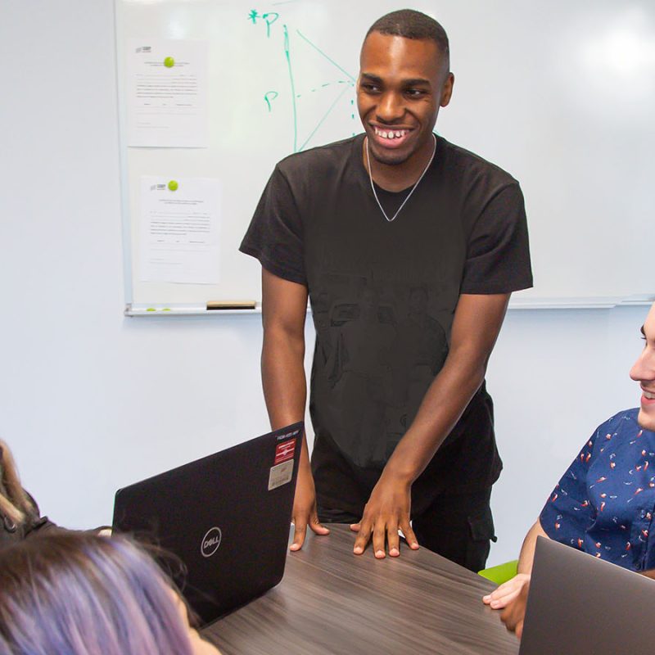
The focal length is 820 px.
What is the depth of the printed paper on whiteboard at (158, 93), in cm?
254.7
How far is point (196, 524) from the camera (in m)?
1.221
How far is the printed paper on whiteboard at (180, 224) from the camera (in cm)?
262.7
